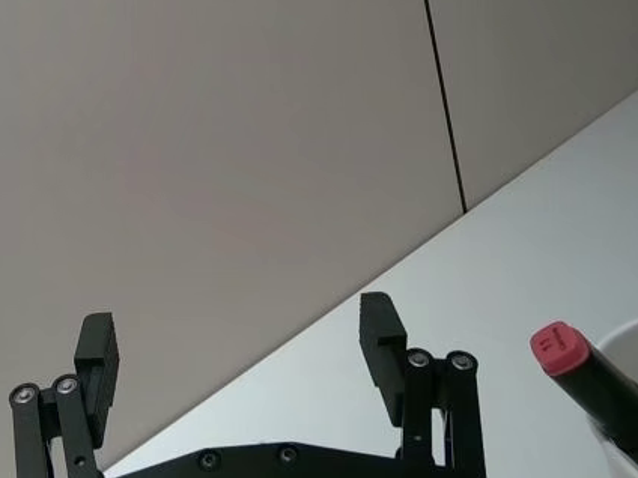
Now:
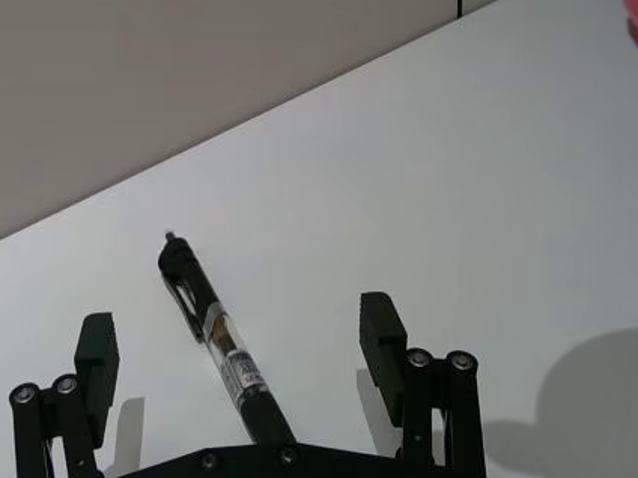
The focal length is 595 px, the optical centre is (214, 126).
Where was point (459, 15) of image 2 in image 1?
[465, 210]
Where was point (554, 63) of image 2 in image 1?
[554, 247]
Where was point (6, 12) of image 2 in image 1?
[120, 272]
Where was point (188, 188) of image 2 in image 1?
[268, 395]
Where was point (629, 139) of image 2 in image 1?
[627, 315]
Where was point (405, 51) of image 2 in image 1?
[428, 247]
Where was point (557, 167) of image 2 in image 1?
hidden
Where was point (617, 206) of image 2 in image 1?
hidden
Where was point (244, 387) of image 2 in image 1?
out of view
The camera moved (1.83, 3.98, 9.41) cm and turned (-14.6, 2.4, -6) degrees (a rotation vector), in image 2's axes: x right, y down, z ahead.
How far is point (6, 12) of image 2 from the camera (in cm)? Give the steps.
In image 1: (120, 272)
Lens distortion: small
Without the rotation = (120, 272) rotated by (14.6, -2.4, 6) degrees = (90, 107)
Shift in y = 107 - 12 = 95 px
Pixels from centre = 107 - 126 = -19 px
Depth = (focal length · move down - pixels from centre · move ahead) / shift = (595 · 3.98 - (-19) · 9.41) / 95 = (2368.1 - (-178.79)) / 95 = 2546.89 / 95 = 26.8 cm
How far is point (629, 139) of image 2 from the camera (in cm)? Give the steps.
In image 1: (627, 315)
Lens distortion: small
Without the rotation = (627, 315) rotated by (14.6, -2.4, 6) degrees = (558, 192)
Shift in x = 558 - 629 = -71 px
Pixels from centre = 558 - 214 = 344 px
Depth = (focal length · move right - pixels from centre · move ahead) / shift = (595 · 1.83 - 344 · 9.41) / (-71) = (1088.85 - 3237.04) / (-71) = -2148.19 / (-71) = 30.3 cm
